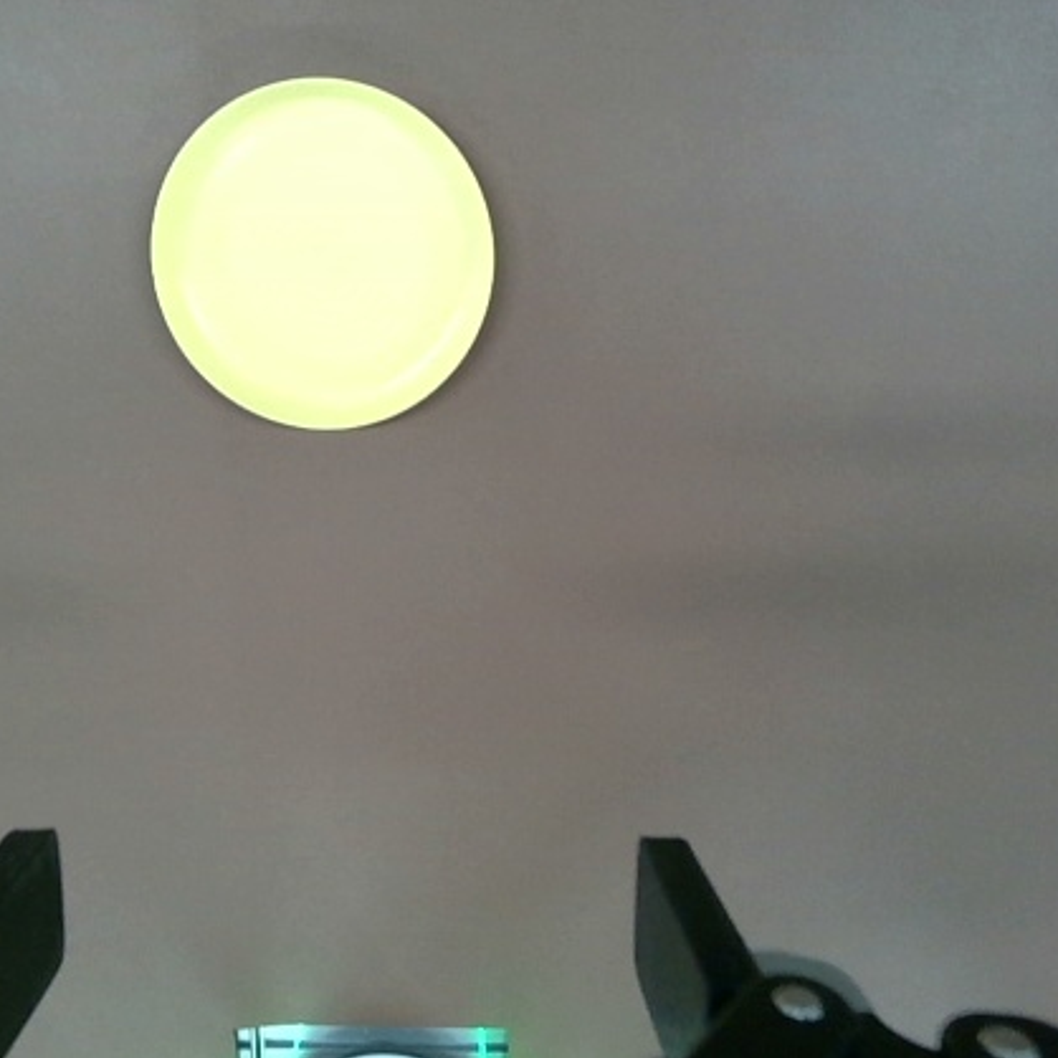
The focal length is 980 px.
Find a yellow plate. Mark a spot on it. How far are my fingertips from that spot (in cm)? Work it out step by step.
Where the fingertips would meet: at (359, 861), depth ≈ 16.4 cm
Yellow plate: at (325, 259), depth ≈ 54.1 cm
Forward = object depth − fingertip depth = 54.1 − 16.4 = 37.7 cm
Right of the fingertips ≈ -4.4 cm
Down from the fingertips ≈ -19.6 cm
Distance = √(forward² + right² + down²) = √(37.7² + (-4.4)² + (-19.6)²) = 42.7 cm
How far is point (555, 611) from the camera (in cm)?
60.2
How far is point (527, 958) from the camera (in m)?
0.674
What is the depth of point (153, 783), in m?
0.639
